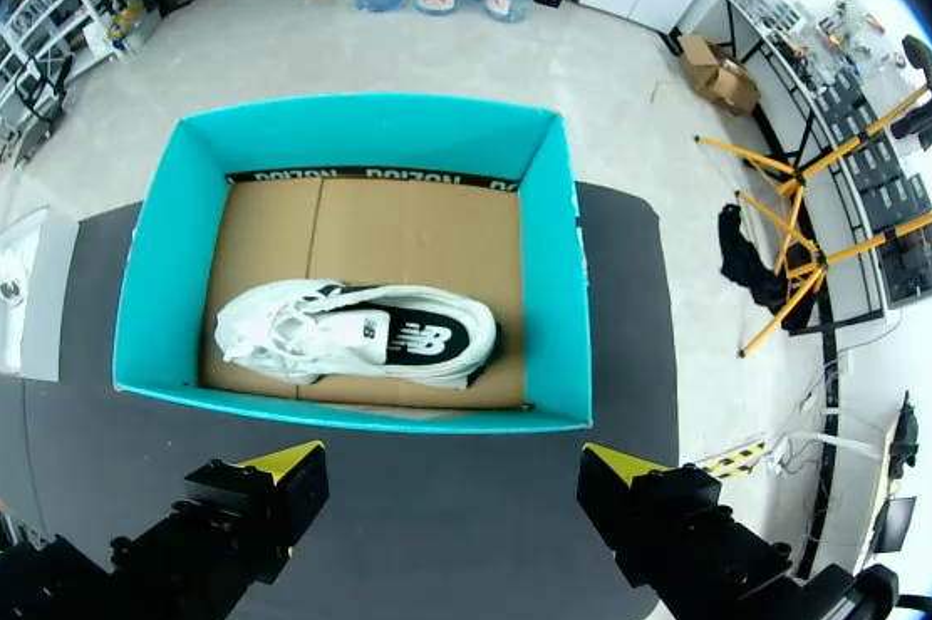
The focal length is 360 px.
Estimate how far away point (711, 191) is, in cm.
147.1
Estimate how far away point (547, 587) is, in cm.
35.8
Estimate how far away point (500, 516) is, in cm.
36.9
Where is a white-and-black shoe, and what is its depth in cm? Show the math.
Location: (357, 334)
Edges: (355, 375), (357, 288)
Apparent size = √((357 - 355)² + (375 - 288)²) = 87 px
Real size ≈ 7.6 cm
Distance from the camera = focal length × real size / apparent size = 360 × 7.6 / 87 = 31.4 cm
